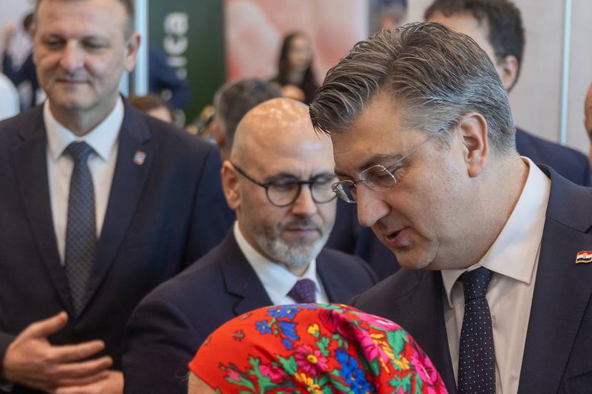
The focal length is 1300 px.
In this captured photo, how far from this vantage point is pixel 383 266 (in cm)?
325

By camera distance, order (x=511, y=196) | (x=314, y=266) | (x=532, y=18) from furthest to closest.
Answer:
(x=532, y=18)
(x=314, y=266)
(x=511, y=196)

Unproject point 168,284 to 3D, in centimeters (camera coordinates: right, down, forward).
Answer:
(-24, 17, 246)

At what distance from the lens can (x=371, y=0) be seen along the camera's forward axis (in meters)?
11.7

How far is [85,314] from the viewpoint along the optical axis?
9.61ft

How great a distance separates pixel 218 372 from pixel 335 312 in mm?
158

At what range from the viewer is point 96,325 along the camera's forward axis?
116 inches

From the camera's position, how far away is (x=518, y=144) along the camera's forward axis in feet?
10.7

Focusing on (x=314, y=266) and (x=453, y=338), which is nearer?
(x=453, y=338)

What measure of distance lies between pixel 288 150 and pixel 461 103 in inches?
31.2

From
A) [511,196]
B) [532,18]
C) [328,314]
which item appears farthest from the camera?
[532,18]

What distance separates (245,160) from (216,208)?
56cm

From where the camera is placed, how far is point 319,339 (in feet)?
4.78

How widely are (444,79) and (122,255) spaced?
140 cm

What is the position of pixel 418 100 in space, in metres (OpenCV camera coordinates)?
(0.16, -0.13, 1.72)

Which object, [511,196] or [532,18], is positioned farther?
[532,18]

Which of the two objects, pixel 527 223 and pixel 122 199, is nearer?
pixel 527 223

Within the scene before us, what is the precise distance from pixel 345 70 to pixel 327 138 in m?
0.78

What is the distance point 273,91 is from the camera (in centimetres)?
409

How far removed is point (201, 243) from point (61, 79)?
506mm

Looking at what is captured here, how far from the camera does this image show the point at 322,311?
59.4 inches

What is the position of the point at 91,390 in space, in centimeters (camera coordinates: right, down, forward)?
(-44, 42, 277)

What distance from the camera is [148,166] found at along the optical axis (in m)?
3.05
